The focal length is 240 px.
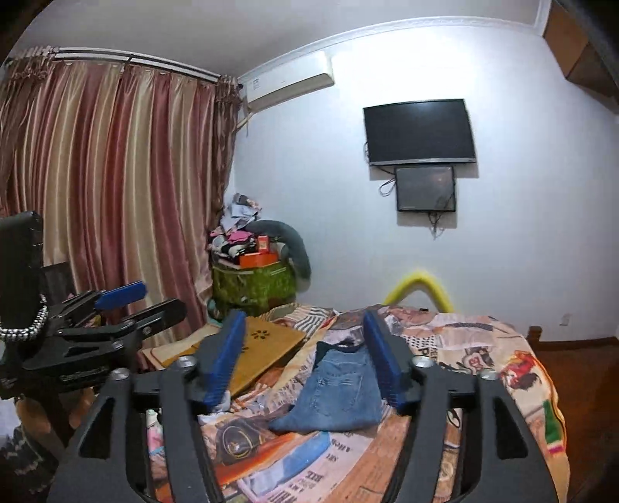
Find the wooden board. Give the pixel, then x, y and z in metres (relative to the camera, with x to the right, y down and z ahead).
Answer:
(263, 356), at (-0.142, 0.363, 0.811)

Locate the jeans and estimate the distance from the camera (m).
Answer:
[341, 391], 0.494 m

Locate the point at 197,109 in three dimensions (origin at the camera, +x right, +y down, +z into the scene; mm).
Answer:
(-976, -1359, 1747)

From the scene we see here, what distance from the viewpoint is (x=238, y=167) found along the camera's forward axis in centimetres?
219.8

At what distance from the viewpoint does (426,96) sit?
120.4 centimetres

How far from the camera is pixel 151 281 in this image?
1432mm

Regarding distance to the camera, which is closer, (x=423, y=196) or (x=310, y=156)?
(x=423, y=196)

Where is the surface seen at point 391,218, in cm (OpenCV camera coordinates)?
(60.5, -26.4, 154.2)

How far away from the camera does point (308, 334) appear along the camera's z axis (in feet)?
3.270

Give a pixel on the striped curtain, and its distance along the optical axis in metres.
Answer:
(116, 194), 1.217 metres

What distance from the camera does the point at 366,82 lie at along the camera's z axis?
140.2 centimetres

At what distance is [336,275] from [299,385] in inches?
50.34

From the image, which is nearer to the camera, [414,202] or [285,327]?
[285,327]

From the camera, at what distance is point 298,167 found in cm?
185.5

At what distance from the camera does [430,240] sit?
1.420 metres

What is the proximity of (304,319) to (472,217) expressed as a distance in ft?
3.990

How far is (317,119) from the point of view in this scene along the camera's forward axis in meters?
1.682

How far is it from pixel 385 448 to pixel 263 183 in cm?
208.8

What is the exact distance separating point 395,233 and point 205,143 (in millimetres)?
1776
